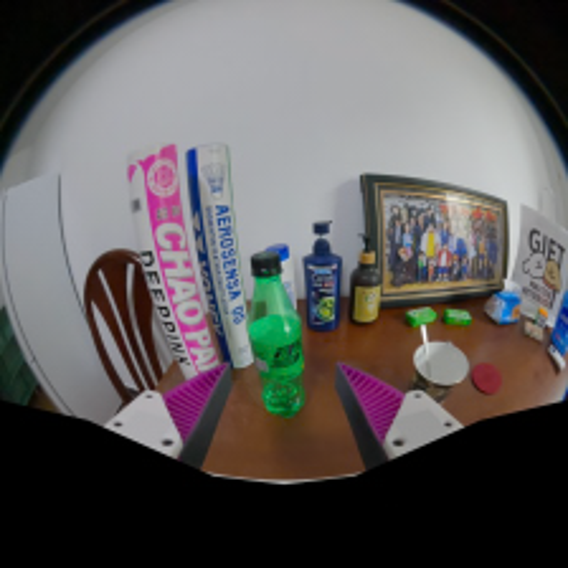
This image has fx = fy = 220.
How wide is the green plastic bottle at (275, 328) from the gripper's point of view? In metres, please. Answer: Roughly 0.056 metres
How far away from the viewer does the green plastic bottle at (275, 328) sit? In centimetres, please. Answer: Roughly 23.1 centimetres
